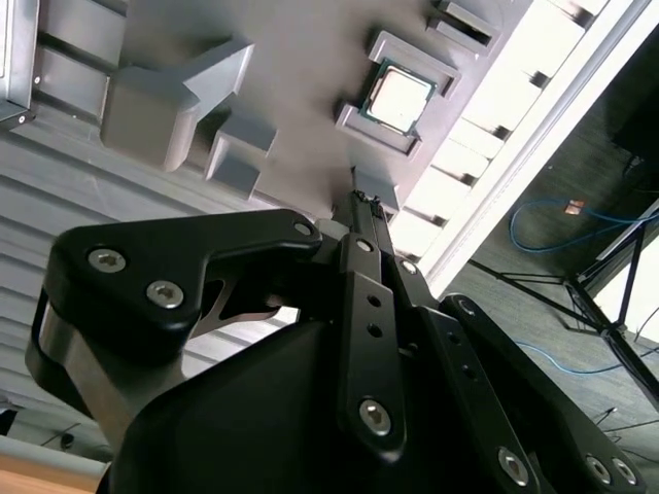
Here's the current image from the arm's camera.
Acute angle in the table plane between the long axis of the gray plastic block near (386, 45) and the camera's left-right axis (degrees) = 25
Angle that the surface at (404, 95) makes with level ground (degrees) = 1
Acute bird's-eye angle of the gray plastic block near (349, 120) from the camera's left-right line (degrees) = 25
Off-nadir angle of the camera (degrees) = 32
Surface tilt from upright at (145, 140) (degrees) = 88
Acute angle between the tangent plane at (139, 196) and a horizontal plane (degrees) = 0
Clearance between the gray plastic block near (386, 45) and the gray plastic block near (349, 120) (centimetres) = 3.0
